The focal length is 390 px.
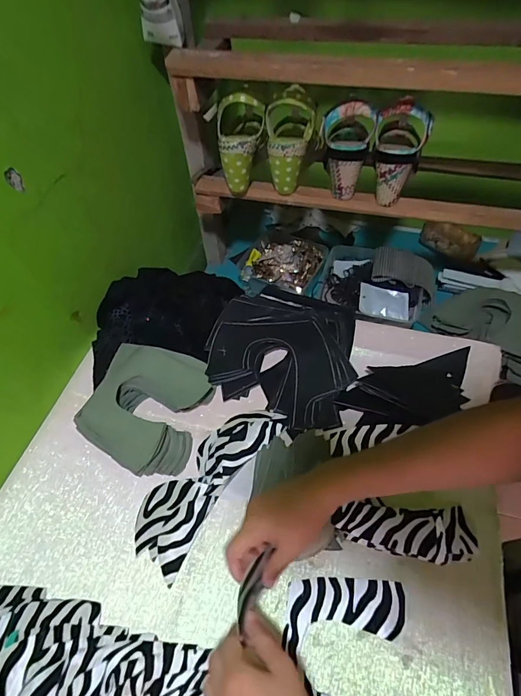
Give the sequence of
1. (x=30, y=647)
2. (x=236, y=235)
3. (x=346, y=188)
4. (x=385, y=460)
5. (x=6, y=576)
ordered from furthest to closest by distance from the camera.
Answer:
(x=236, y=235), (x=346, y=188), (x=6, y=576), (x=30, y=647), (x=385, y=460)

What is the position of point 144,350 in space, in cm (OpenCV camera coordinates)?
(-16.7, 0.3, 56.8)

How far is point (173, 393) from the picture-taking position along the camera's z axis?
22.05 inches

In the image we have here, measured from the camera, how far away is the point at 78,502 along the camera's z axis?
0.499 meters

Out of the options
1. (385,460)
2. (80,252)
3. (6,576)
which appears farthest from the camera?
(80,252)

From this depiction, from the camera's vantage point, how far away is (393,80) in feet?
1.716

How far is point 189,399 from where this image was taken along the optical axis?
557 millimetres

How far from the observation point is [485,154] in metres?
0.910

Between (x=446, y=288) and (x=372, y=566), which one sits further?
(x=446, y=288)

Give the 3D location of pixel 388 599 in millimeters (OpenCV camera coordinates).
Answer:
(138, 271, 424)

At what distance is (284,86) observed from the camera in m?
0.590

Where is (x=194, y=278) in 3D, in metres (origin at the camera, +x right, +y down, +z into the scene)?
(-0.107, -0.113, 0.643)

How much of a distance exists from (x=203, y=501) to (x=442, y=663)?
298 mm

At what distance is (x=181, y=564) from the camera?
1.485ft

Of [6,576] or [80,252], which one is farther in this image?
[80,252]

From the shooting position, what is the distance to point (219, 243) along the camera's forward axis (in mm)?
929

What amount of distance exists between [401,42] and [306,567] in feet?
2.554

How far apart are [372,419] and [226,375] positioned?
214 mm

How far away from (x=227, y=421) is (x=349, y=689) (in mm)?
316

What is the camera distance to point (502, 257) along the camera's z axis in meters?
0.891

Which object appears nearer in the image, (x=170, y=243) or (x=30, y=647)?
(x=30, y=647)

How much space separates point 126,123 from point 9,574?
28.16 inches

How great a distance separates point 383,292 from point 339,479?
0.496 metres
